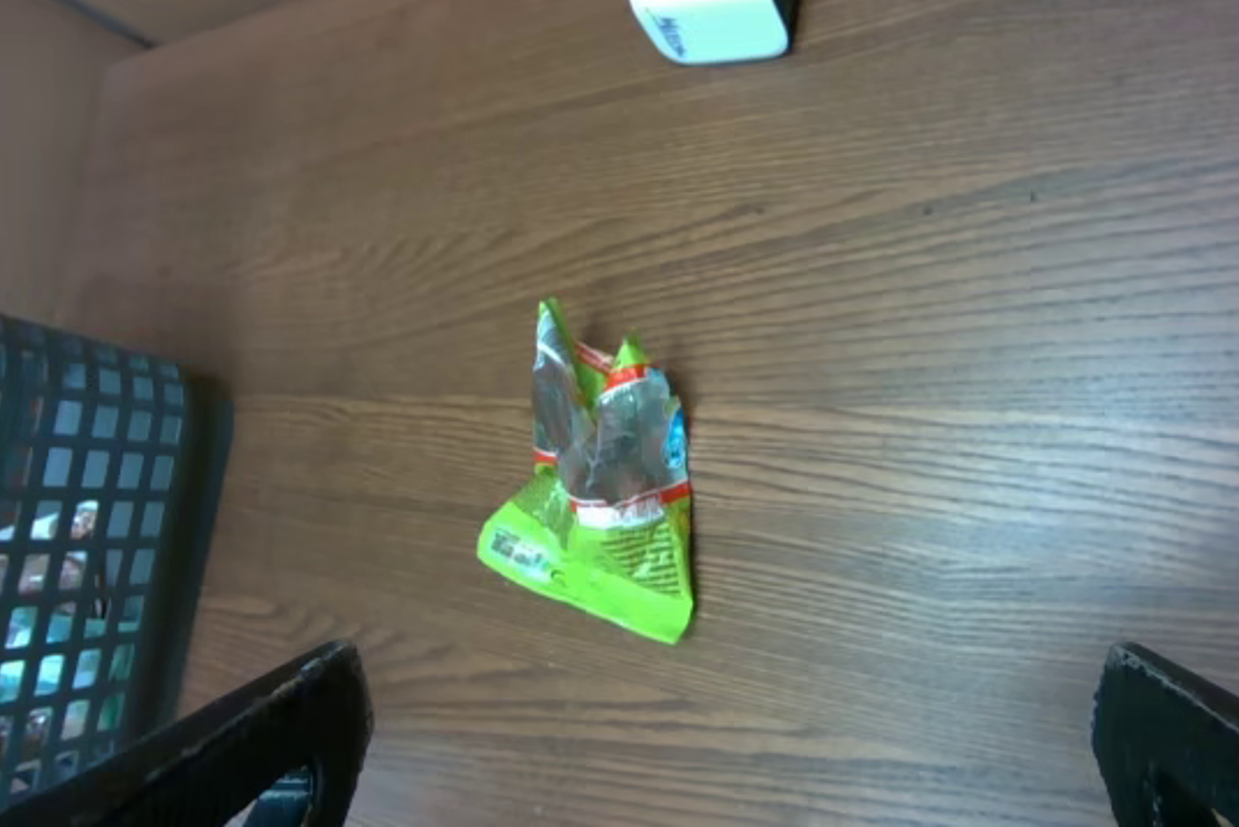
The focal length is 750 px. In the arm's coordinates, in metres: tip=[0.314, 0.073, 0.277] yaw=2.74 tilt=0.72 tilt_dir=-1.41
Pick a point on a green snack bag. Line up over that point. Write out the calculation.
Green snack bag: at (587, 536)
Where the gripper would land: (990, 571)
Gap right in the picture ≈ -0.203 m
Gap up in the picture ≈ 0.016 m
Picture right, in the arm's axes = (cos(yaw), sin(yaw)) = (cos(2.74), sin(2.74)) = (-0.920, 0.391)
Picture up, in the arm's axes = (-sin(yaw), cos(yaw)) = (-0.391, -0.920)
Move = gap right × picture right + gap up × picture up = -0.203 × (-0.920, 0.391) + 0.016 × (-0.391, -0.920) = (0.181, -0.094) m
Goal = tip + move = (0.314, 0.073) + (0.181, -0.094) = (0.495, -0.021) m
Length of the move = √(0.181² + (-0.094)²) = 0.204 m
Already lined up (within 0.02 m)? 0.204 ≥ 0.02, so no
